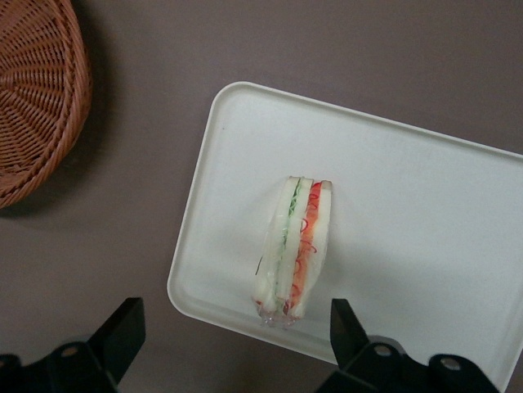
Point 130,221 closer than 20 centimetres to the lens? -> Nope.
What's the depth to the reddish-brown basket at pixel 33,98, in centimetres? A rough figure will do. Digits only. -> 35
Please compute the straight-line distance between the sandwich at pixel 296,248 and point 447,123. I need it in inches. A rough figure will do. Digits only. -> 8
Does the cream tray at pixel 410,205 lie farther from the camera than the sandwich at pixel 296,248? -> Yep.
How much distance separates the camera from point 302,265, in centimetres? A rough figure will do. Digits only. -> 28
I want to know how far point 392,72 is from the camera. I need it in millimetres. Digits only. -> 320
